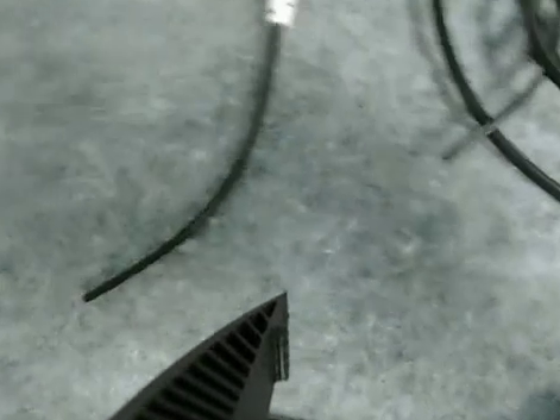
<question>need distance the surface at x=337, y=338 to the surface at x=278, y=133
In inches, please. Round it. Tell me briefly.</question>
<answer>3 in</answer>
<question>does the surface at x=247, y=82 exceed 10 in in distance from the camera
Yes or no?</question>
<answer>no</answer>
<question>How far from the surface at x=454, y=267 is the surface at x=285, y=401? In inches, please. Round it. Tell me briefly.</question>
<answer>Just about 3 in.</answer>
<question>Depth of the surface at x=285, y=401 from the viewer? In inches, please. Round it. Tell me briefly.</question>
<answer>About 7 in.</answer>
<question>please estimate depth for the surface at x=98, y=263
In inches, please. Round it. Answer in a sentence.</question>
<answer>I'd estimate 8 in.</answer>
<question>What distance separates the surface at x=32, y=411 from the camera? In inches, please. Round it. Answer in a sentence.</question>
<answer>It's about 8 in away.</answer>
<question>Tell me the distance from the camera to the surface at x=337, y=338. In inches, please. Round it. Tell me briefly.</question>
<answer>7 in from the camera.</answer>
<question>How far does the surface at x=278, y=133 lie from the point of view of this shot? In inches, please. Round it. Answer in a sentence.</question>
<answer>It's about 8 in away.</answer>
